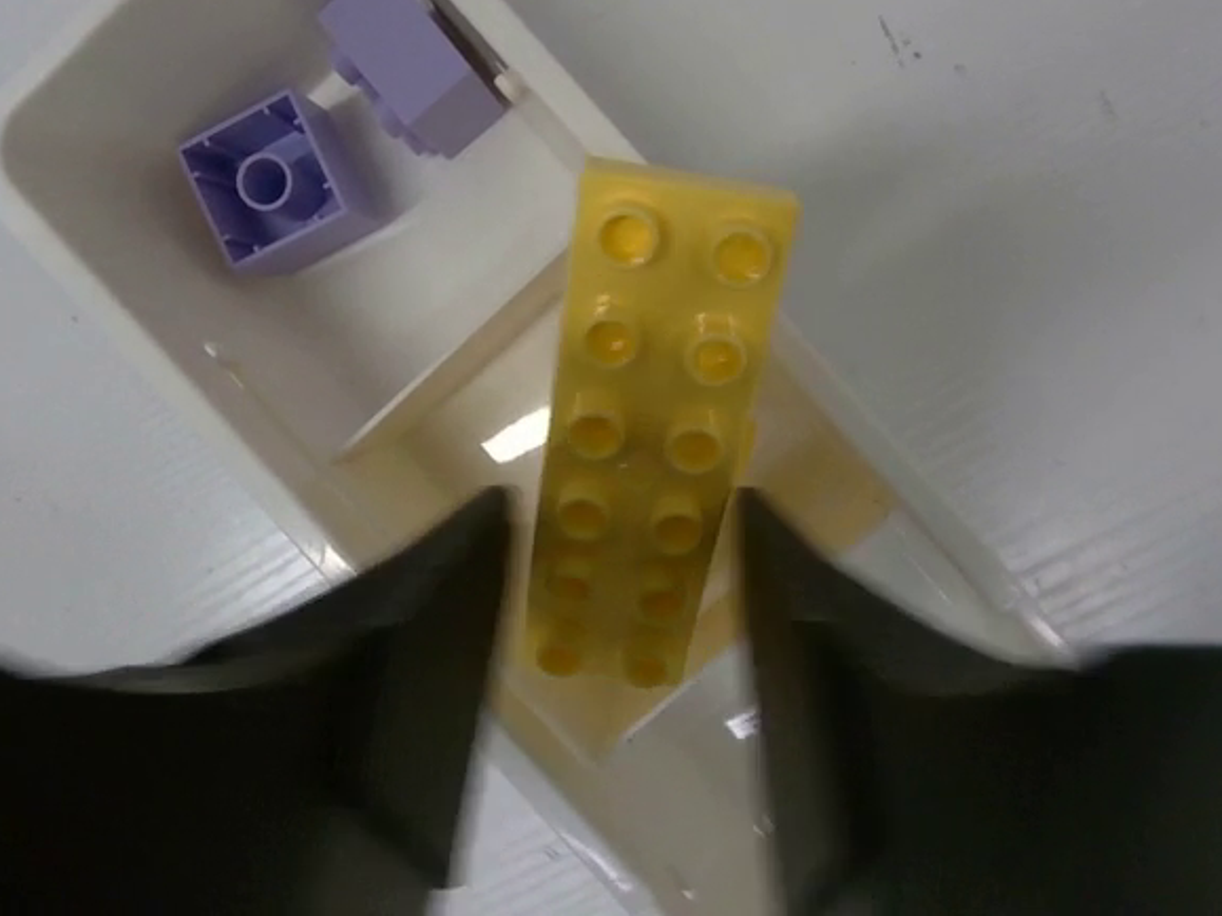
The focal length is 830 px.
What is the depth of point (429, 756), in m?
0.096
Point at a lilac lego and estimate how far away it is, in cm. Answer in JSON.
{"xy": [393, 51], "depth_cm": 17.7}
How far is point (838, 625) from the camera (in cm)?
8.6
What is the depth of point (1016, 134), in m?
0.205
